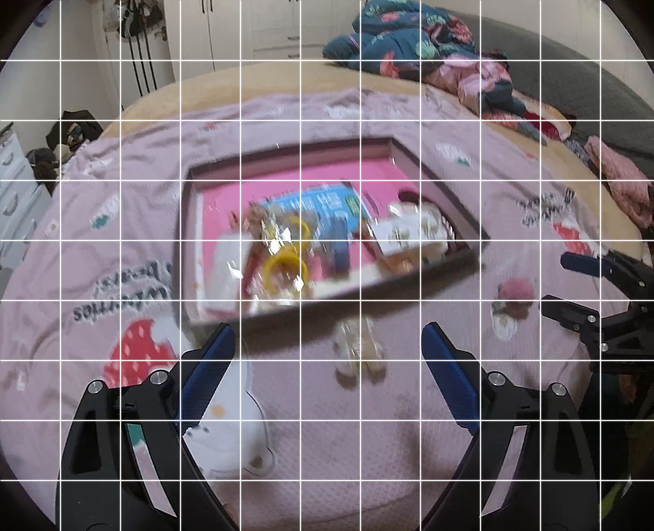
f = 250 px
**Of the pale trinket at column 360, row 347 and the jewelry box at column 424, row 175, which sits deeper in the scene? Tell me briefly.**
The jewelry box lies farther out.

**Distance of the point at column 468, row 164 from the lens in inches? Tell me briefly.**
It's roughly 14.2 inches from the lens.

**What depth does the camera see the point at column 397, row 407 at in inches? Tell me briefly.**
6.2 inches, roughly.

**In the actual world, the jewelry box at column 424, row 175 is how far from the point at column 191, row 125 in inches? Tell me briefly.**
Best guess: 18.8 inches.

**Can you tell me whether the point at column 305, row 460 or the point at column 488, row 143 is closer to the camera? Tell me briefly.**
The point at column 305, row 460.

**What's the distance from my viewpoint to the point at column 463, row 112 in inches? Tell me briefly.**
Maybe 22.0 inches.

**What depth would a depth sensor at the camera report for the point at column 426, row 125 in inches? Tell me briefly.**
Maybe 17.8 inches.

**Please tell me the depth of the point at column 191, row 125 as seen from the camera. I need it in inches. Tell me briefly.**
17.0 inches, roughly.

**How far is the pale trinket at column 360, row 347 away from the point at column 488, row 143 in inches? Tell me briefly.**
My estimate is 21.6 inches.

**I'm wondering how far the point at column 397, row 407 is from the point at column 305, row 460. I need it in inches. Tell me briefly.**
That's roughly 3.0 inches.

